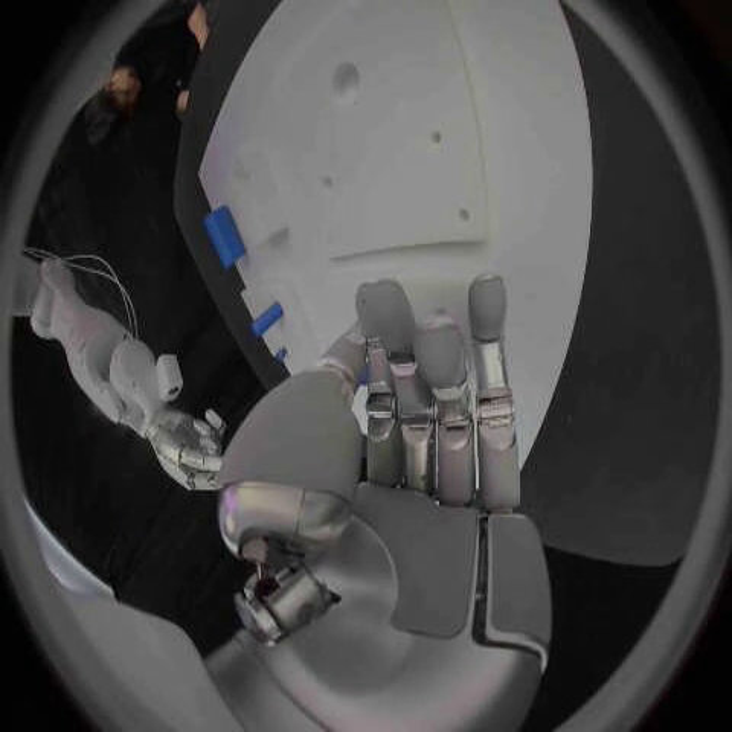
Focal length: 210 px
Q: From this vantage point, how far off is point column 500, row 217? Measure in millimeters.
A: Depth: 77 mm.
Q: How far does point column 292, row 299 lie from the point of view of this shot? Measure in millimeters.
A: Point column 292, row 299 sits about 200 mm away.
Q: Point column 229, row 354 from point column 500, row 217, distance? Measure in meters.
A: Roughly 1.553 m.
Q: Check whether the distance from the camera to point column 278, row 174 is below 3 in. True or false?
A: false
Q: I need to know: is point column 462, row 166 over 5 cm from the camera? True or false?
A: true
